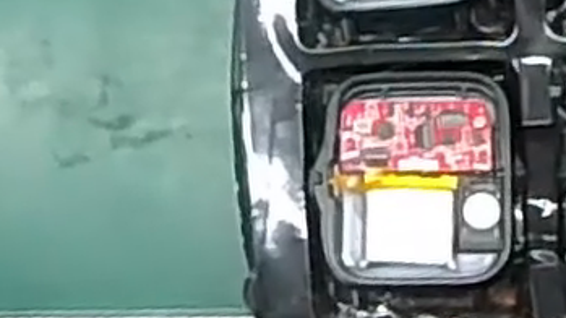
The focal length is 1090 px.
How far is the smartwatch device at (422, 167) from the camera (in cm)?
21.7
